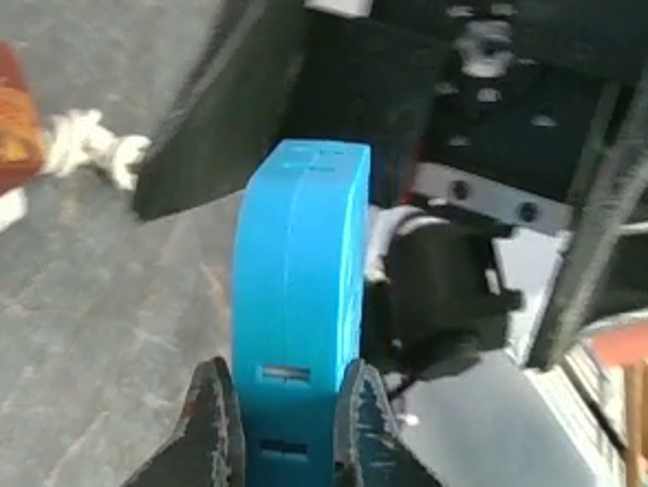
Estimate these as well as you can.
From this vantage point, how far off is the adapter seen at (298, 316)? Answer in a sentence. Relative to the camera, the adapter seen at (298, 316) sits at a depth of 12.4 cm.
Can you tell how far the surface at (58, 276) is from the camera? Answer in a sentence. Seen from the camera, the surface at (58, 276) lies at a depth of 43.6 cm.
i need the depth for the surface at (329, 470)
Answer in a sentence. As far as I can tell, the surface at (329, 470) is 9.4 cm from the camera.
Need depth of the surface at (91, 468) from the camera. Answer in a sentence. Seen from the camera, the surface at (91, 468) lies at a depth of 41.1 cm.
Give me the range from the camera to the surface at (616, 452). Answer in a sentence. From the viewpoint of this photo, the surface at (616, 452) is 108.1 cm away.
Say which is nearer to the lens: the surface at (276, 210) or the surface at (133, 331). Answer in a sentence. Between the surface at (276, 210) and the surface at (133, 331), the lens is nearest to the surface at (276, 210).
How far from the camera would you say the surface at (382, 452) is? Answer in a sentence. The surface at (382, 452) is at a depth of 9.9 cm.
